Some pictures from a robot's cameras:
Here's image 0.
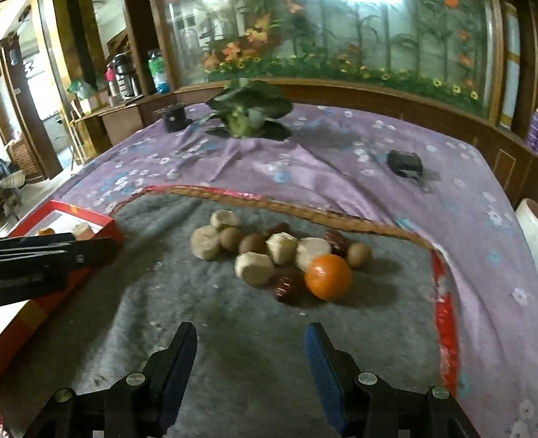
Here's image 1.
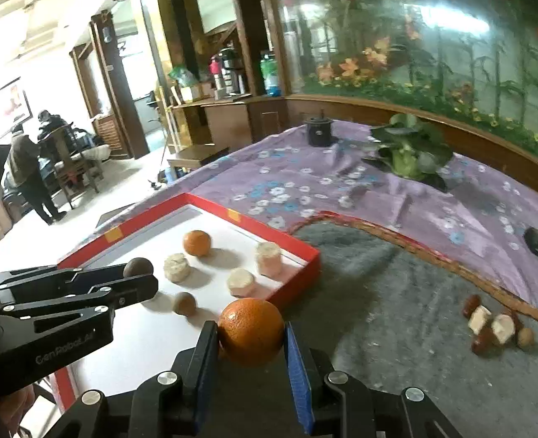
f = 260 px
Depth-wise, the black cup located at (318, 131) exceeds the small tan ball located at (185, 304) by 35 centimeters.
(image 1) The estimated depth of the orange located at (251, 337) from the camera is 10 centimeters.
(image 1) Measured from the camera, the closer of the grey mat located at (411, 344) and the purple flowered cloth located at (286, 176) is the grey mat.
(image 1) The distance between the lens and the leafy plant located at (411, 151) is 38 centimeters.
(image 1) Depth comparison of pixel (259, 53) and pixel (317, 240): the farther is pixel (259, 53).
